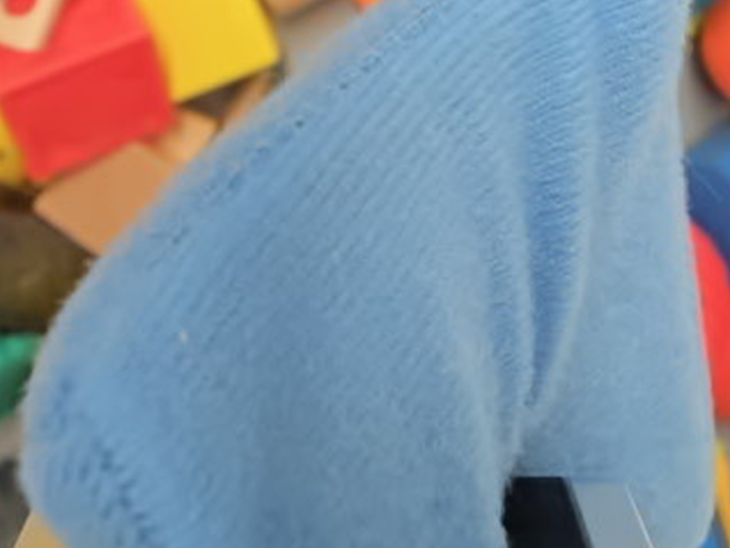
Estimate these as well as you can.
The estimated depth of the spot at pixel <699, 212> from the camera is 43.2 centimetres.
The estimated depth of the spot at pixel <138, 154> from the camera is 42.5 centimetres.
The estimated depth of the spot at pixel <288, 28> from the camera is 44.6 centimetres.
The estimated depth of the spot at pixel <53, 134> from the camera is 39.9 centimetres.
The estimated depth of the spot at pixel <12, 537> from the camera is 46.1 centimetres.
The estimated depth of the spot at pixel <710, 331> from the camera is 40.8 centimetres.
